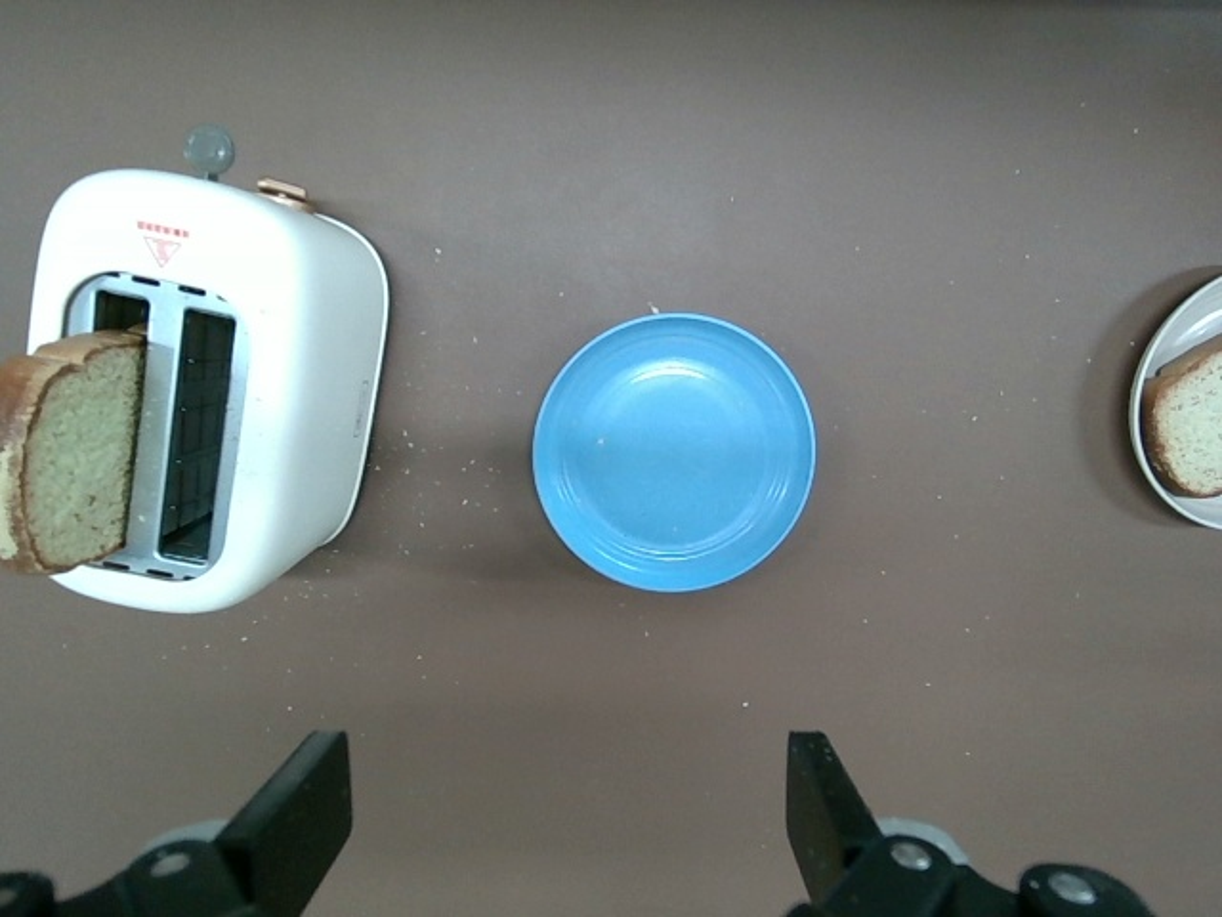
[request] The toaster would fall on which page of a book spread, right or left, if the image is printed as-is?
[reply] left
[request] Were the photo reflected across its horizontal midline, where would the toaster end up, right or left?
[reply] left
